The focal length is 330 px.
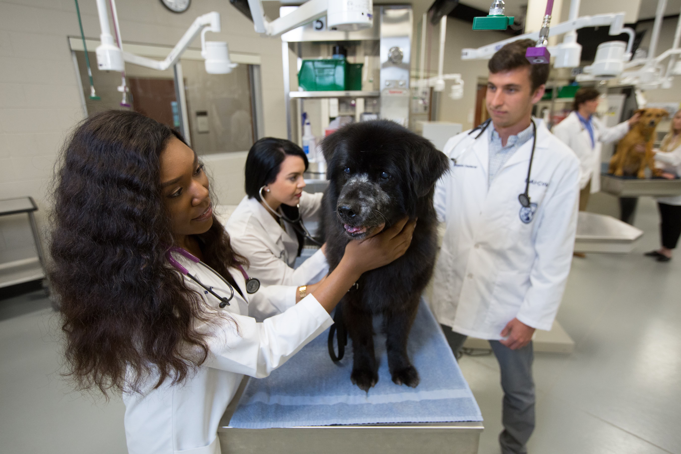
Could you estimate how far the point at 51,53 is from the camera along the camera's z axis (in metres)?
2.63

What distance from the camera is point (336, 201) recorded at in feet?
3.68

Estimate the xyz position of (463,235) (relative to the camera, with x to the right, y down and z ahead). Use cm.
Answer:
(56, 4, 149)

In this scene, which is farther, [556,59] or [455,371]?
[556,59]

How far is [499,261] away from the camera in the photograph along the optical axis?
1.41 meters

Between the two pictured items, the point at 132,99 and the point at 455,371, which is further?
the point at 132,99

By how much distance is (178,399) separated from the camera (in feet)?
2.84

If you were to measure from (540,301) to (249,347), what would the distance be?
115cm

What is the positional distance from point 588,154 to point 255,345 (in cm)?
461

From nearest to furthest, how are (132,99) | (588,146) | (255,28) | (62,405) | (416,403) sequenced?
1. (416,403)
2. (255,28)
3. (62,405)
4. (132,99)
5. (588,146)

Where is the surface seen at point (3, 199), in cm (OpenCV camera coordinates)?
(-226, -18, 220)

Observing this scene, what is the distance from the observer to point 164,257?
81cm

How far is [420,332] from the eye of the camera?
139 cm

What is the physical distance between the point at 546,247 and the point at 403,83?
1.59 meters

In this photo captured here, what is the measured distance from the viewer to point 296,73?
307cm

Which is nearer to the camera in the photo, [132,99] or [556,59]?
[556,59]

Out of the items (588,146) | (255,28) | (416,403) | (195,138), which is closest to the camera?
(416,403)

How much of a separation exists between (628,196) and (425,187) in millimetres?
3052

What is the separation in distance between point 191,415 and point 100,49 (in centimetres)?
171

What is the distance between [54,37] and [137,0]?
3.94 feet

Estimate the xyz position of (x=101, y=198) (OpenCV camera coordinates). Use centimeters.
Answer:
(-54, -7, 74)

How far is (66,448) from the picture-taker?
1.75 m

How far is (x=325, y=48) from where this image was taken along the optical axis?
9.02 ft
